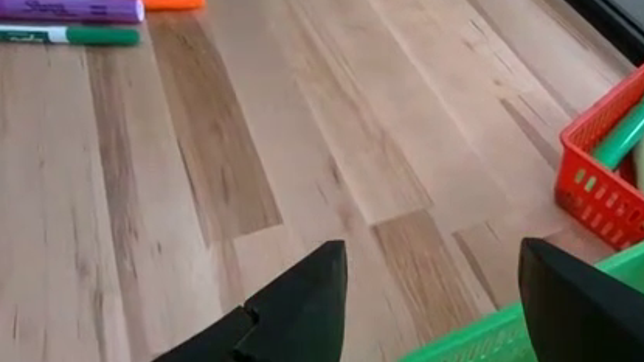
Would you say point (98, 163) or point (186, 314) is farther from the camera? Point (98, 163)
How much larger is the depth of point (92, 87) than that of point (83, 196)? 5.4 centimetres
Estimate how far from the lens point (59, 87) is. 35.4 centimetres
